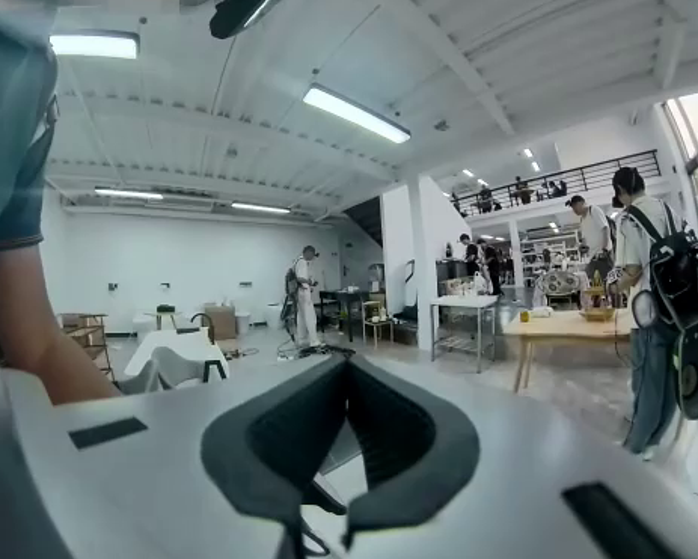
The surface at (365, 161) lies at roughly 121 in from the camera.
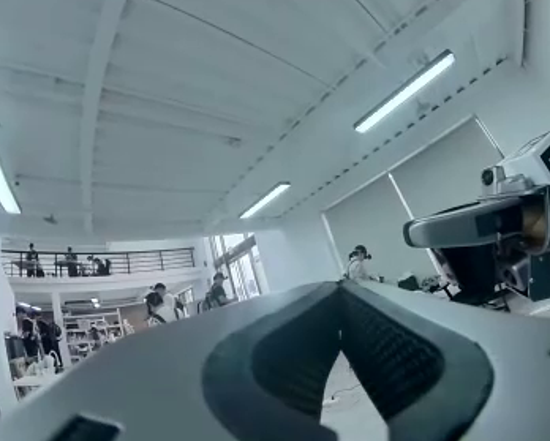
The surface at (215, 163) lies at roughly 114 in from the camera.
